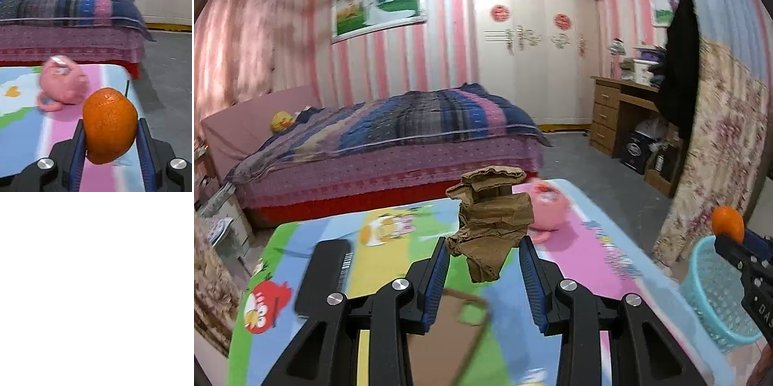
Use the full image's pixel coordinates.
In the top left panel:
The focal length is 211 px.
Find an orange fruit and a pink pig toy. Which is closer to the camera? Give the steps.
Orange fruit: at (110, 124), depth ≈ 10.8 cm
Pink pig toy: at (64, 86), depth ≈ 34.8 cm
Comparison: 10.8 < 34.8
Answer: orange fruit
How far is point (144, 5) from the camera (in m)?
2.414
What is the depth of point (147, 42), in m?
2.135
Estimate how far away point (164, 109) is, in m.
1.166
